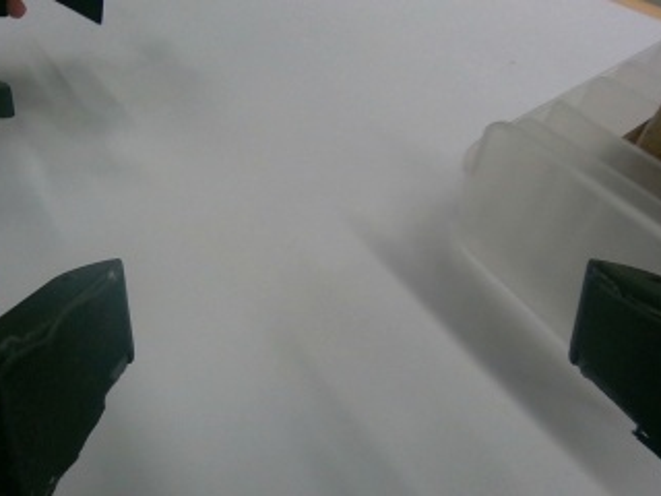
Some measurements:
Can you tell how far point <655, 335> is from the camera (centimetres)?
7.0 centimetres or so.
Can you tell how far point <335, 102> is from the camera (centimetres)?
31.3 centimetres or so.
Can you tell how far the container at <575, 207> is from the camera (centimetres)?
17.2 centimetres or so.
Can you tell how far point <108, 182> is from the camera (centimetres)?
27.3 centimetres or so.
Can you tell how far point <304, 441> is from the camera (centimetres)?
18.7 centimetres or so.
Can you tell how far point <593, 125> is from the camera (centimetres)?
19.7 centimetres or so.
